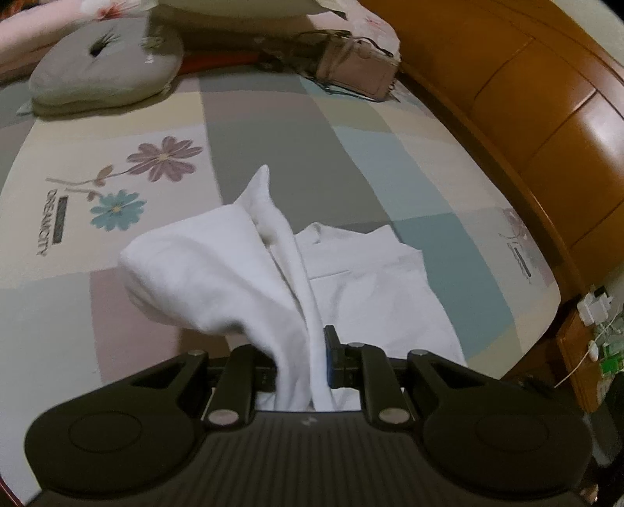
Between the surface at (454,219) and the surface at (112,393), the greater distance from the camera belongs to the surface at (454,219).
Of the surface at (473,48) and the surface at (523,346), the lower depth value goes to the surface at (523,346).
Between the surface at (102,372) and the surface at (523,346), the distance is 23.8 inches.
The surface at (102,372) appears at a camera distance of 8.0 inches.
The distance between the lens and the surface at (334,53) is 22.9 inches.
The z-distance from the camera to the surface at (501,176) is 25.9 inches.
The surface at (112,393) and the surface at (501,176) sit about 34.7 inches from each other.
